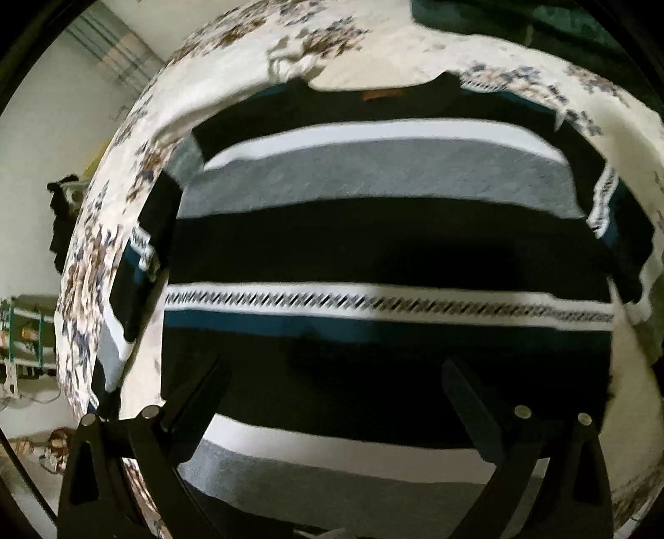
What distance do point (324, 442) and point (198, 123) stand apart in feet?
1.42

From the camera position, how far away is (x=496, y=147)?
0.18 m

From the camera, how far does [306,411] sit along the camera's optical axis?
161mm

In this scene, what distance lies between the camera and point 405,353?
0.518ft

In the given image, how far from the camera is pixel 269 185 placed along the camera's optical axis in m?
0.23

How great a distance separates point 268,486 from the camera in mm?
147

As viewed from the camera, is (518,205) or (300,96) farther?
(300,96)

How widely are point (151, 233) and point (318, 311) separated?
229mm

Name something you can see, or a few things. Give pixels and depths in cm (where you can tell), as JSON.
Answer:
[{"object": "floral bedcover", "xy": [375, 52]}, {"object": "striped sweater", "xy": [375, 240], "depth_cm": 18.5}]

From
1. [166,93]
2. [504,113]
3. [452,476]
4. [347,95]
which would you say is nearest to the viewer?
[452,476]

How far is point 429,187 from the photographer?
0.19 meters

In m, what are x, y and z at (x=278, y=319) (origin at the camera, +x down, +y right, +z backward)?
(0.037, -0.039, -0.185)

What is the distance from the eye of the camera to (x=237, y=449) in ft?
0.54

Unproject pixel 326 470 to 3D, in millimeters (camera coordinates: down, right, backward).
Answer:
(146, -4, -144)

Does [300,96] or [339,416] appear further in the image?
[300,96]

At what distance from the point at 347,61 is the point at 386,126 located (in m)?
0.17

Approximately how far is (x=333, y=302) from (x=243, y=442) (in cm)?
13.9

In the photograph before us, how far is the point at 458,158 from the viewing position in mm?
189
